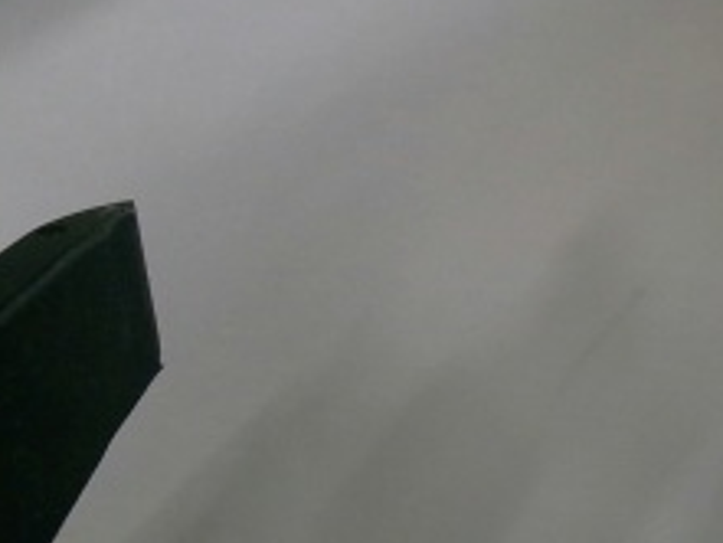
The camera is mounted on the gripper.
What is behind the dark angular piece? A plain, pale grey surface is behind it.
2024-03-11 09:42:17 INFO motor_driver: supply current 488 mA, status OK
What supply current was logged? 488 mA
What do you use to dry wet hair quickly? A hair dryer
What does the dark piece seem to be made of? It looks like dark, matte plastic or rubber, though the photo is too dim to be certain.
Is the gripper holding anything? No, nothing can be seen in its grip.
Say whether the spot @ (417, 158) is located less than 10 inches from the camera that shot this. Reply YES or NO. YES
